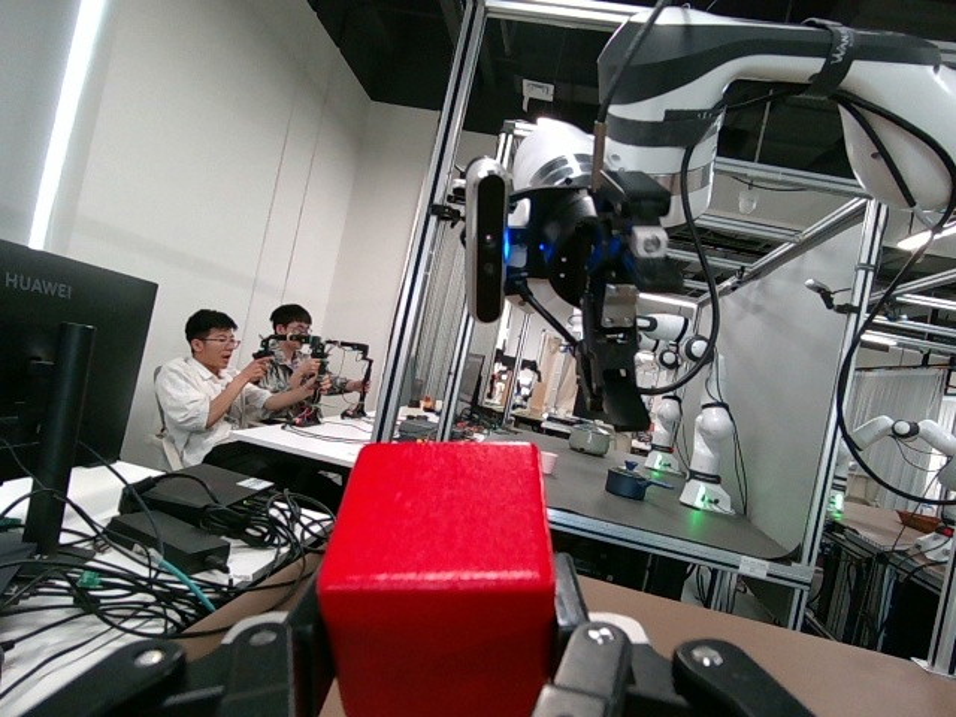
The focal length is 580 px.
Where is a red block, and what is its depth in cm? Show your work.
Pixel: (435, 583)
Edge pixels: (317, 579), (554, 579)
Apparent size = 554 - 317 = 237 px
Physical size ≈ 4.7 cm
Distance = focal length · physical size / apparent size = 580 · 4.7 / 237 = 11.5 cm
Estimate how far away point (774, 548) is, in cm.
194.6
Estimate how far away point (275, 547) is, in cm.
102.1
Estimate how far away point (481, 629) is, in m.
0.115
